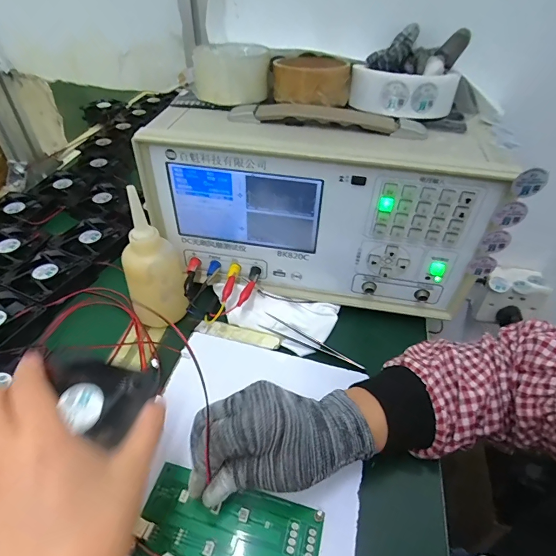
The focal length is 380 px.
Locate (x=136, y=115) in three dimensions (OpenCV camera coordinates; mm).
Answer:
(-317, -364, 843)

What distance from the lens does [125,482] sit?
0.679 ft

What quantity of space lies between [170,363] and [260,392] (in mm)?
149

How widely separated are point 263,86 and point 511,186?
0.878ft

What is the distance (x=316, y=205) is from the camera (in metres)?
0.38

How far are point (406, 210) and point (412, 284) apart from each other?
0.10 metres

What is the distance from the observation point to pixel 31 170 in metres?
0.64

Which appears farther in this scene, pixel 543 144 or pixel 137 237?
pixel 543 144

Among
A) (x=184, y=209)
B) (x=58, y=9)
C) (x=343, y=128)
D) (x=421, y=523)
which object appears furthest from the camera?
(x=58, y=9)

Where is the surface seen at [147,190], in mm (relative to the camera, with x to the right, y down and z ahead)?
(-137, -92, 395)

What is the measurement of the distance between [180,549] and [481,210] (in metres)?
0.37

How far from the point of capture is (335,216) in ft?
1.72

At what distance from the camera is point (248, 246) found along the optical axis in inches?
16.83

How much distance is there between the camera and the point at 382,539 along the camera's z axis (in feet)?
1.04

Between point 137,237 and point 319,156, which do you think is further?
point 137,237

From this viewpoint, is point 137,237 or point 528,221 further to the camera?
point 528,221

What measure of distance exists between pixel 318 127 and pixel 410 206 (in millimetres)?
120

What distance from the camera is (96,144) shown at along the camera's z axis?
72.3cm

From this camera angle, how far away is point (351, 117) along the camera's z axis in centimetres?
37.0

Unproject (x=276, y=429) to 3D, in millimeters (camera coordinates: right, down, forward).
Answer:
(-1, 104, 257)

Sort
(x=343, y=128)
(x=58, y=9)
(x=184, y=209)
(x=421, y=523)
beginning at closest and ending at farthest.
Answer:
(x=421, y=523) < (x=343, y=128) < (x=184, y=209) < (x=58, y=9)

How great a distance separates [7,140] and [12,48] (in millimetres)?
142

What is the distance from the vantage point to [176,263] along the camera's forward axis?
1.361ft
